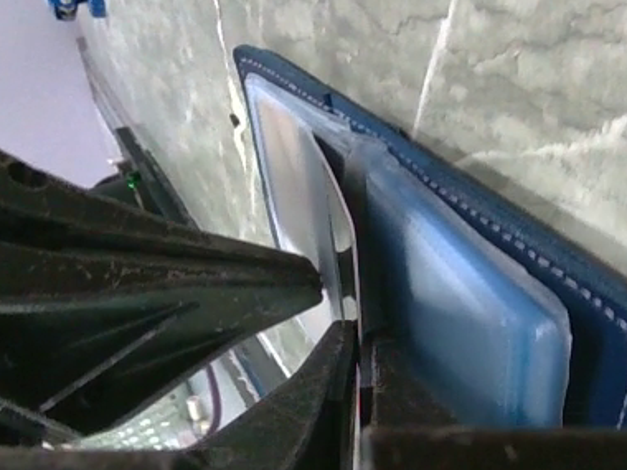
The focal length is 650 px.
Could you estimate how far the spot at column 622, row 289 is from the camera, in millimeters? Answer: 86 mm
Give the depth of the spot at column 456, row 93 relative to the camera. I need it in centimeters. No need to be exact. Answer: 11 cm
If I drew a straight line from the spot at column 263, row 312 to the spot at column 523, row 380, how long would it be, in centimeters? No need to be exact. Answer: 10 cm
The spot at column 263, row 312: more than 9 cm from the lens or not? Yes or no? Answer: Yes
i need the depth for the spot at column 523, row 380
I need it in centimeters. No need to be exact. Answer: 10 cm
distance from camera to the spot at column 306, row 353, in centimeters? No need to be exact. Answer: 27 cm
